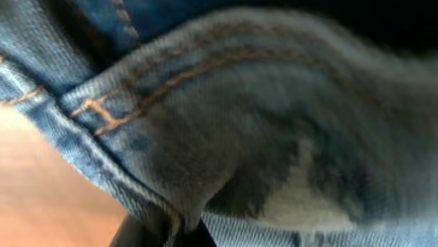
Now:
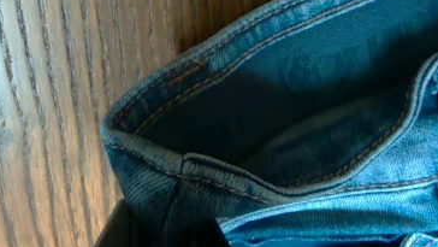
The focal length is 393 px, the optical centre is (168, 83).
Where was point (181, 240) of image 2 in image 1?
on the gripper
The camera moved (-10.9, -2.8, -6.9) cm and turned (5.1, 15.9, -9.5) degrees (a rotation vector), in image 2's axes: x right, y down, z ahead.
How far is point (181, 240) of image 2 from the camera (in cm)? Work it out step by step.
Same point in image 1: it moves with the camera, so can't triangulate
Depth by eye ≈ 8.3 cm
